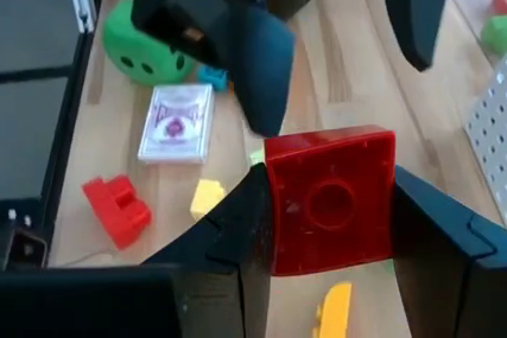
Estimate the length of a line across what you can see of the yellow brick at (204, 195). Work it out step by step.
True span ≈ 3.4 cm
Edge pixels: (190, 210), (218, 182)
Span in the image = √((218 − 190)² + (210 − 182)²) = 40 px
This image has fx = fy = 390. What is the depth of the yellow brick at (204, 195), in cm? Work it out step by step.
Distance from the camera = focal length × true span ÷ span in the image = 390 × 3.4 ÷ 40 = 33.1 cm
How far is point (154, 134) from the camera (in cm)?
40.2
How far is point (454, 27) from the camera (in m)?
0.51
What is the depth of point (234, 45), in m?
0.15
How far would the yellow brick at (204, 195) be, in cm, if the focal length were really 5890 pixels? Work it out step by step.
Distance from the camera = focal length × true span ÷ span in the image = 5890 × 3.4 ÷ 40 = 500.6 cm
